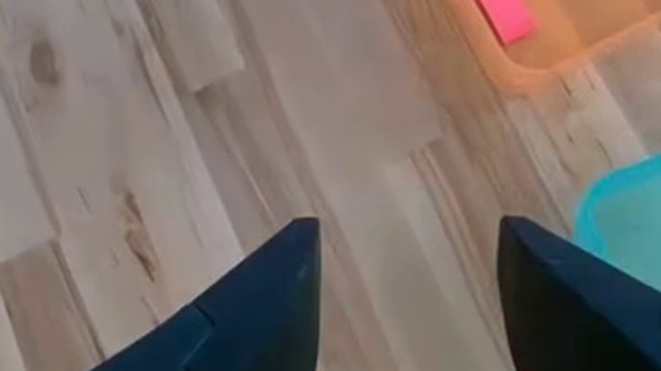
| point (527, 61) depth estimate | 14.9 in |
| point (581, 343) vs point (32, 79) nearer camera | point (581, 343) |
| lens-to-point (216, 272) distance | 14.8 in |
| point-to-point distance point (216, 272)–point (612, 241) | 8.5 in |
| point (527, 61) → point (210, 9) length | 7.5 in |
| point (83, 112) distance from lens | 15.6 in |
